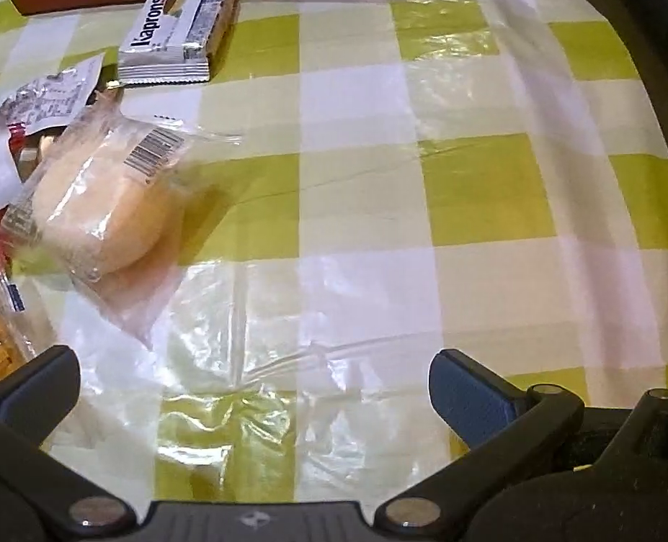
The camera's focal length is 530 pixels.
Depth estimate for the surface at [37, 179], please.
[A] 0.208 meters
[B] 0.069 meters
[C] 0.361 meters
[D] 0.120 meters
A
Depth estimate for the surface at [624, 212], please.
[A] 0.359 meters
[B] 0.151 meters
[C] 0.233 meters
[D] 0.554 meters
C
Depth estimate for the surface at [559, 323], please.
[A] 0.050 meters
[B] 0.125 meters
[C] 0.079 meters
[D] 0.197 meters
D
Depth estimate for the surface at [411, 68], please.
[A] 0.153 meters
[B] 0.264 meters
B
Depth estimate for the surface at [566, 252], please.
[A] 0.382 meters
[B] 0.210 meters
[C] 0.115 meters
B
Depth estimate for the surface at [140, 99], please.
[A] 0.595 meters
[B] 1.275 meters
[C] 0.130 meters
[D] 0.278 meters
D
